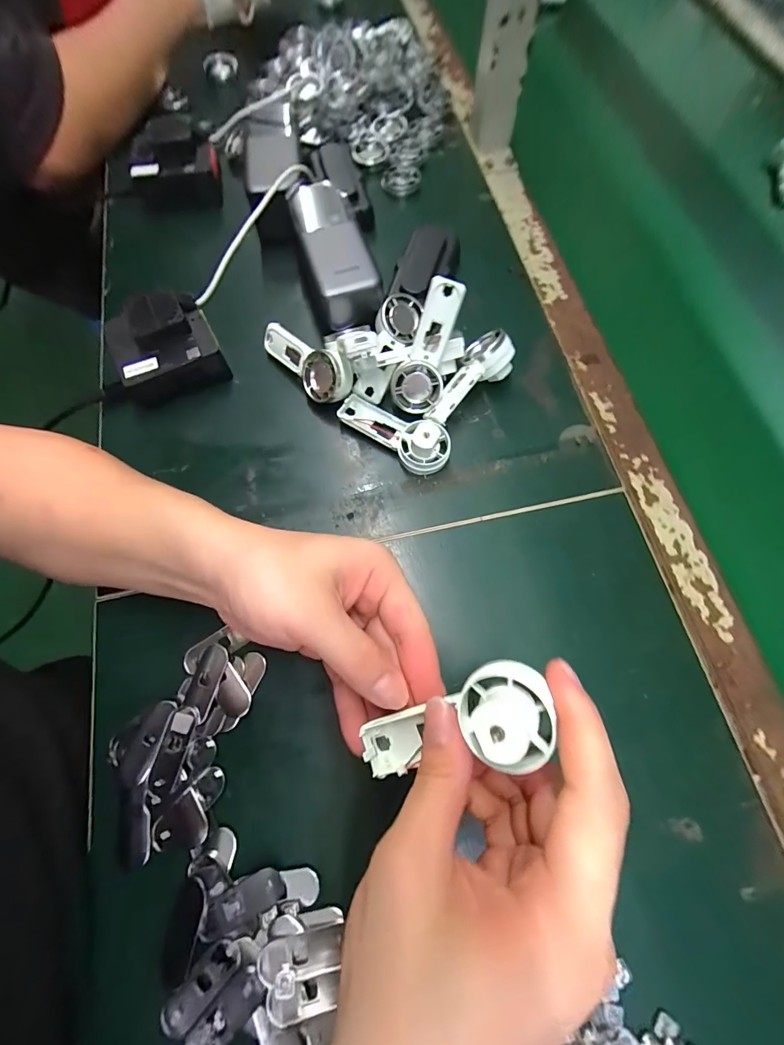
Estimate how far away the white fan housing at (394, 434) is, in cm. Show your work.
Edges: (351, 394), (446, 464)
Actual size: about 9.3 cm
Size in the image = sqrt((446 - 351)^2 + (464 - 394)^2) = 118 px
Focal length: about 400 px
Distance from the camera = focal length * actual size / size in the image = 400 * 9.3 / 118 = 31.5 cm
